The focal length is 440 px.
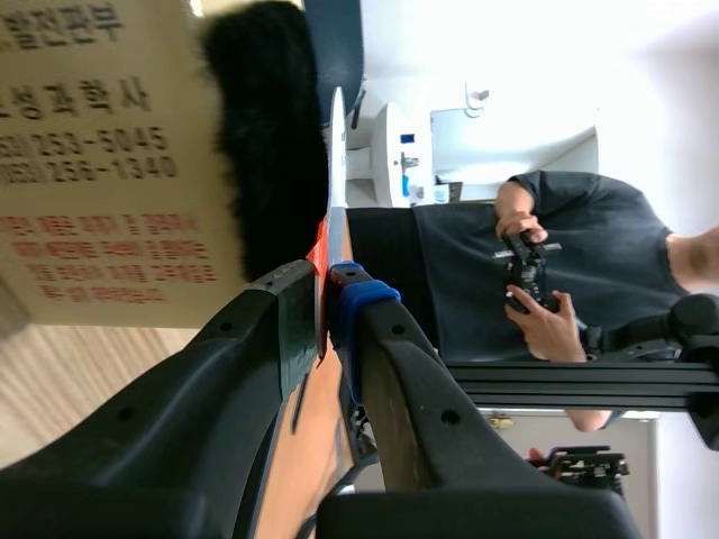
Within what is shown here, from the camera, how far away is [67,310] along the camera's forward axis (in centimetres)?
16.1

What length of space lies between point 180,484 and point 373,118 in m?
2.623

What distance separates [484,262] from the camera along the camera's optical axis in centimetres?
105.0

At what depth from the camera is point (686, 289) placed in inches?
40.61

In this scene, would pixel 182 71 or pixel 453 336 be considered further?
pixel 453 336

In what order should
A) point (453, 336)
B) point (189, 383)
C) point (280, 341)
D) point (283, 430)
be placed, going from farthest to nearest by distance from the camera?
point (453, 336)
point (283, 430)
point (280, 341)
point (189, 383)

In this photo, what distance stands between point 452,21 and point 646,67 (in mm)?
1131

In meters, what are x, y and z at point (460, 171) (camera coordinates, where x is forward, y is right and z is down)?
(2.842, 0.604, -0.621)

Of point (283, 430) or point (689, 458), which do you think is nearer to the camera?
point (283, 430)

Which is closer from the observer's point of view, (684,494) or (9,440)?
(9,440)

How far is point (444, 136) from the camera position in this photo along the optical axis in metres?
2.626

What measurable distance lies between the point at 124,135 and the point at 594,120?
8.802 feet

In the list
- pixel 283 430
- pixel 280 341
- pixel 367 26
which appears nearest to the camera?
pixel 280 341

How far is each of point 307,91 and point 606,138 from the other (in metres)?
2.650

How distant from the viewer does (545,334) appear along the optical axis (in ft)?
2.743

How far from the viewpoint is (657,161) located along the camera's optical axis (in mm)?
2299

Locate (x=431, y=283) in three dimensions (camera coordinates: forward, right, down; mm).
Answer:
(1073, 159, 40)

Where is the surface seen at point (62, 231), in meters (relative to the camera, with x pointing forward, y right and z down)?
(0.138, -0.097, -0.011)

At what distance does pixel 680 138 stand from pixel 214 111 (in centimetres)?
281.7

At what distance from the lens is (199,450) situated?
0.070m

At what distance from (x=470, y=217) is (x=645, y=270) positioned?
1.381 ft

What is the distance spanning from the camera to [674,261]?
1.029 meters

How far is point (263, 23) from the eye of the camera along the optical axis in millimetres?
108
